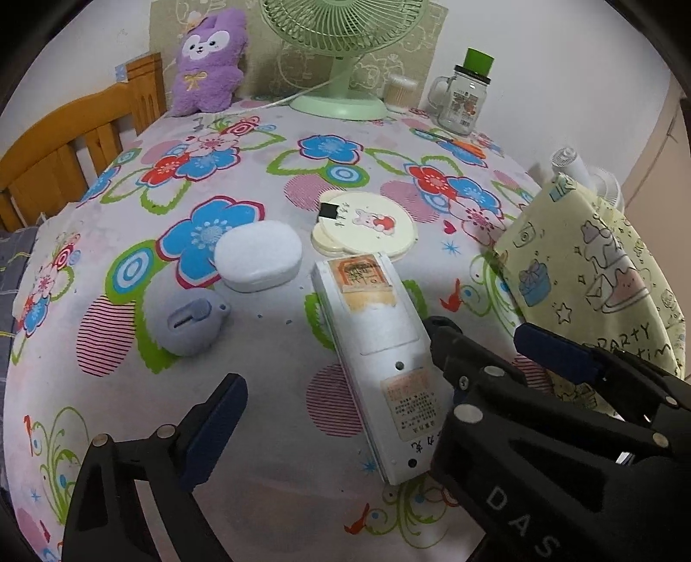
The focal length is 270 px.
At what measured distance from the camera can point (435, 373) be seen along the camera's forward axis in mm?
118

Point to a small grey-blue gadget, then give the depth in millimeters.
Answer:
[192, 322], 123 millimeters

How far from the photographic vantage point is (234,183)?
20.6cm

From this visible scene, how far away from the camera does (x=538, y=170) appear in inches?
24.78

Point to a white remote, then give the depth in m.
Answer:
(372,346), 0.121 m

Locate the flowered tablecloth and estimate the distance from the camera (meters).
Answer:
(130, 389), 0.103 meters

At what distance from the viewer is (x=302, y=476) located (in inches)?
3.98

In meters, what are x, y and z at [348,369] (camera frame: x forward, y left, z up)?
(0.119, 0.000, -0.031)

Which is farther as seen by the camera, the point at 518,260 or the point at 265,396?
the point at 518,260

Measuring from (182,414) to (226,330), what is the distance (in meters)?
0.05

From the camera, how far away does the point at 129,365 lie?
109 millimetres

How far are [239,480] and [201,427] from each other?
0.05 m

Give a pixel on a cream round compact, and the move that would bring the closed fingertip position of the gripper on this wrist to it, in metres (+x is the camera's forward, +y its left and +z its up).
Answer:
(365, 227), offset (0.053, -0.012, 0.087)

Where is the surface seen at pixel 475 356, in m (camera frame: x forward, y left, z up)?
(0.086, -0.045, -0.020)

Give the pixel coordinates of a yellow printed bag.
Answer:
[592, 268]

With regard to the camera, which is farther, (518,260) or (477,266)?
(477,266)

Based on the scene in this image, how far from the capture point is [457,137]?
395 mm

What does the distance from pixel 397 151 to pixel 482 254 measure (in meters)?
0.18

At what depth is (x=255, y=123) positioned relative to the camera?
29.6 cm

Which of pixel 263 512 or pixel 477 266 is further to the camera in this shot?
pixel 477 266

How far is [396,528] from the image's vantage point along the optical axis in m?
0.09

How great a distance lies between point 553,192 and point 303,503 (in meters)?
0.23

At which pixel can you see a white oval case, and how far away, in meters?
[258, 255], 0.146 meters
